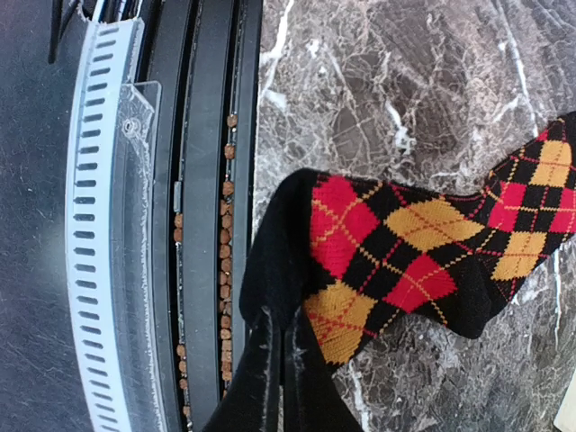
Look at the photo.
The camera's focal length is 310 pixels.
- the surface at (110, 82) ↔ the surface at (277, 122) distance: 0.115 m
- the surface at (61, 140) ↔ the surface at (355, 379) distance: 0.248 m
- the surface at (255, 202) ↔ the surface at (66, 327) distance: 0.162 m
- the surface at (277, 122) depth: 0.168 m
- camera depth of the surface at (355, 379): 0.170 m
